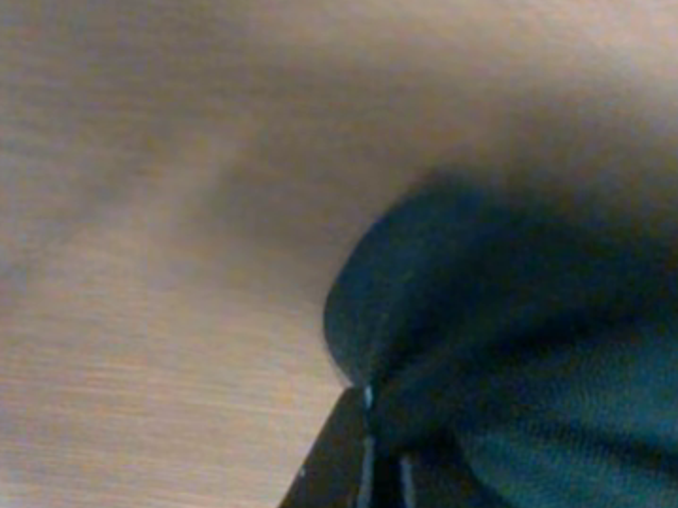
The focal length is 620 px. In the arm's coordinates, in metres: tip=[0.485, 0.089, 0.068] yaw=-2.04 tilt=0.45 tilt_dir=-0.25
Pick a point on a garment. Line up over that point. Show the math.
Garment: pixel (673, 391)
Where the gripper would land: (409, 334)
Gap right in the image ~ 0.068 m
Gap up in the image ~ -0.015 m
Image right, in the arm's axes = (cos(yaw), sin(yaw)) = (cos(-2.04), sin(-2.04)) = (-0.452, -0.892)
Image up, in the arm's axes = (-sin(yaw), cos(yaw)) = (0.892, -0.452)
Move = gap right * image right + gap up * image up = 0.068 * (-0.452, -0.892) + (-0.015) * (0.892, -0.452) = (-0.044, -0.054) m
Target = tip + move = (0.485, 0.089) + (-0.044, -0.054) = (0.441, 0.035) m
Length of the move = sqrt((-0.044)**2 + (-0.054)**2) = 0.070 m
Already lined up (within 0.02 m)? 0.070 >= 0.02, so no
